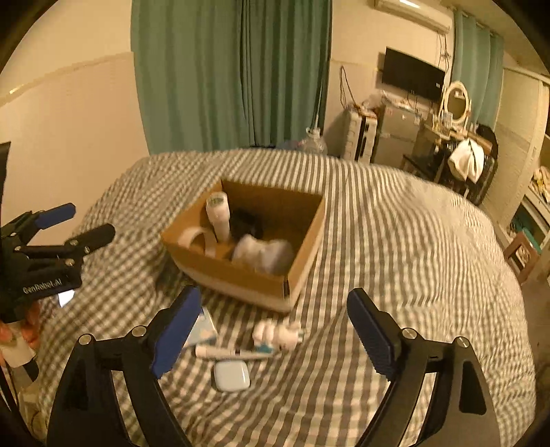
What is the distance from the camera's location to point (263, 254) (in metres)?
0.323

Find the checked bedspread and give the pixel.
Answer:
[395, 241]

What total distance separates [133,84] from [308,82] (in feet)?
5.597

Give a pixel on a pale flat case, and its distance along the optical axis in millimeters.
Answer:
(231, 375), 228 millimeters

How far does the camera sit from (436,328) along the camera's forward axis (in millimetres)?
224

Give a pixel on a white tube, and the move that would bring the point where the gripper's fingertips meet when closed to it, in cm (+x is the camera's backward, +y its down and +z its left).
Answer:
(233,352), offset (-12.2, 12.7, 5.6)

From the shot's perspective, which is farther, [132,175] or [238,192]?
[132,175]

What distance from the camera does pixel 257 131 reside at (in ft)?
7.116

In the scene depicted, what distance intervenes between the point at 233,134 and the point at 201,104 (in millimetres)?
688

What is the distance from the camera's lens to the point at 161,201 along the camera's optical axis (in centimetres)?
45.5

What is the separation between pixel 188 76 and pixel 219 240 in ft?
4.212

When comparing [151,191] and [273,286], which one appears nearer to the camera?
[273,286]

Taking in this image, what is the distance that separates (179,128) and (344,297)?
1.317 metres

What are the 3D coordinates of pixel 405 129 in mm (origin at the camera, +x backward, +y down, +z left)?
(-1505, -931, -1198)

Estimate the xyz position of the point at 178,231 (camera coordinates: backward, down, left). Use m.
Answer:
(-0.320, -0.001, 0.155)

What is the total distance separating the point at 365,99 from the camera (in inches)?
66.59

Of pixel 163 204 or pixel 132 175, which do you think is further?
pixel 132 175

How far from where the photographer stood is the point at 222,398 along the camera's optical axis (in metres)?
0.210

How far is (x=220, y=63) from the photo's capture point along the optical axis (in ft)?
4.412

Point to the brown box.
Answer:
(275, 241)

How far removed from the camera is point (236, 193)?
407 millimetres
